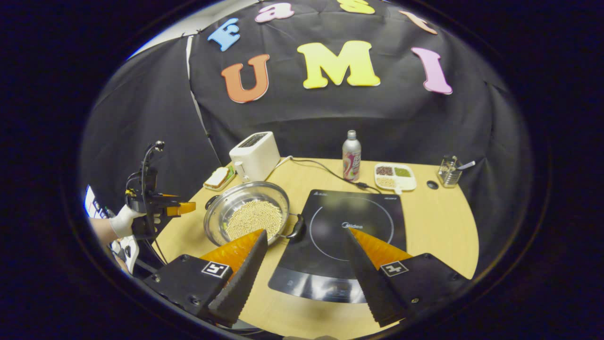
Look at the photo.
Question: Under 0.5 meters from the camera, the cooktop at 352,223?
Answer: yes

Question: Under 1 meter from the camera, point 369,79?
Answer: yes

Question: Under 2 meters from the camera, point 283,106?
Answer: yes

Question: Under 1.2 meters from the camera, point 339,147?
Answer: yes

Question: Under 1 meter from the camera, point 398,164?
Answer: yes

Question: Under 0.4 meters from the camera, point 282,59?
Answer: no

